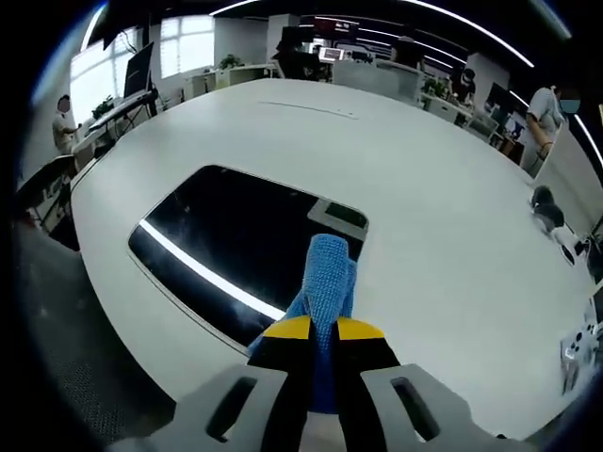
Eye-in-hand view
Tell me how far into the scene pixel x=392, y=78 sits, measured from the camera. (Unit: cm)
89.1
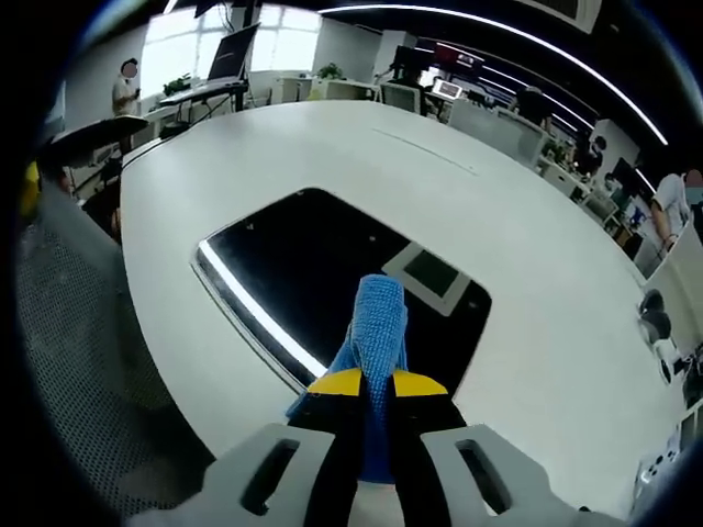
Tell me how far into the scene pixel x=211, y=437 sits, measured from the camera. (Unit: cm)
8.2
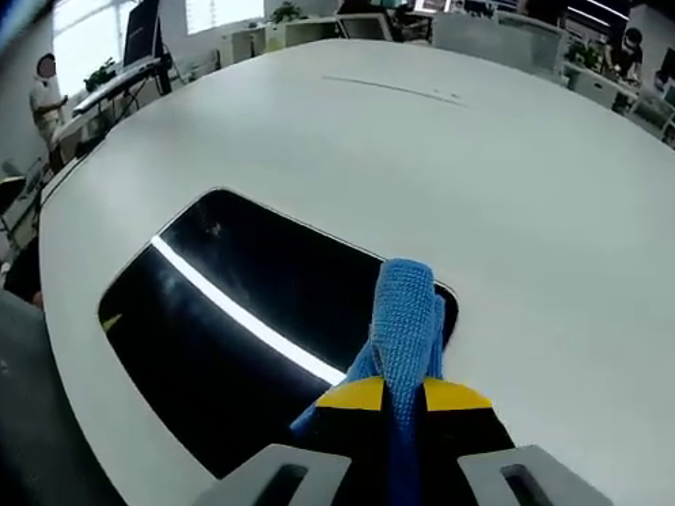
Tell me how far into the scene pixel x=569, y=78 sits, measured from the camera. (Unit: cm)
148.0
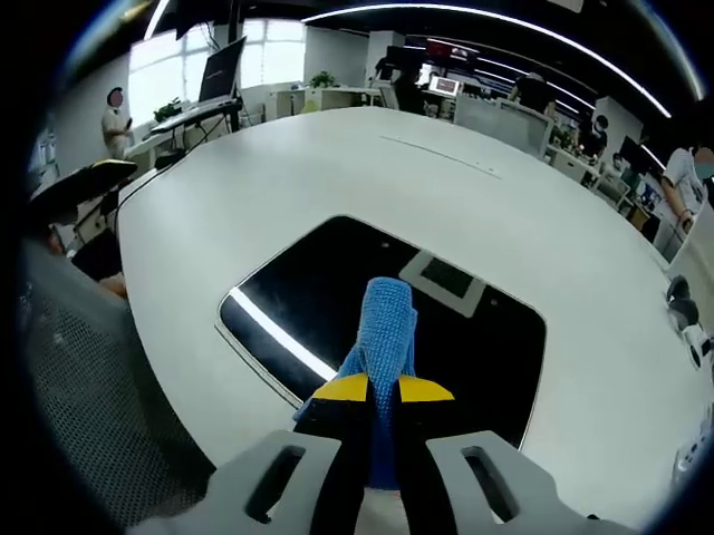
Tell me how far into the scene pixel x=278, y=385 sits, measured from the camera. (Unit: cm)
11.8
